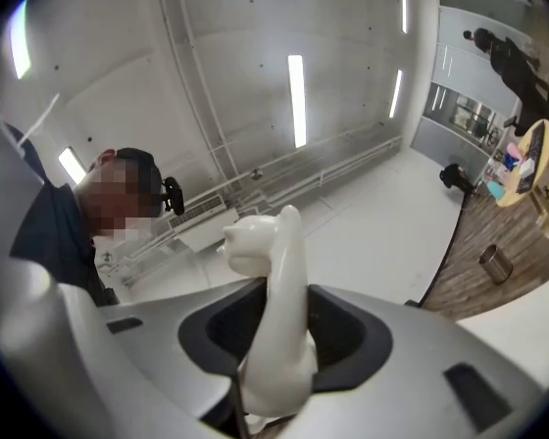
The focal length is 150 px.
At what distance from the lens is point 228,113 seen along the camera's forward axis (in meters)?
1.93

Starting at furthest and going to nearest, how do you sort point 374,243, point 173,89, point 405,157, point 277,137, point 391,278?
point 405,157, point 277,137, point 374,243, point 391,278, point 173,89

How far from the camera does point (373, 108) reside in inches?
127.29

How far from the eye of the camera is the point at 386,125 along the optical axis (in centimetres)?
361.5

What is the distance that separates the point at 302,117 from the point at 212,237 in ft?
7.70

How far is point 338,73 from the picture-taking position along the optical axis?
2.17 metres

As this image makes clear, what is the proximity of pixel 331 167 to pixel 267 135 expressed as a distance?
140.5 cm

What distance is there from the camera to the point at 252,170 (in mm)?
2057

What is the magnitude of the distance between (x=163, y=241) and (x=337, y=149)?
180.28 inches

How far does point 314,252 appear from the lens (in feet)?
7.82

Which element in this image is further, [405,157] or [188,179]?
[405,157]

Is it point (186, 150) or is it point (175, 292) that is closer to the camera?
point (186, 150)

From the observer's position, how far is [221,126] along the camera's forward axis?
2029mm

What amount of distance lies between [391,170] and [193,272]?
17.296 feet

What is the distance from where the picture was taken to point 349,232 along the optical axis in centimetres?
246.5

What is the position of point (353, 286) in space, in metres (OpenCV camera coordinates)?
(1.144, 1.015, 1.928)

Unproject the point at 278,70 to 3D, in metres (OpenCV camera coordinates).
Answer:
(0.025, -2.437, 1.736)
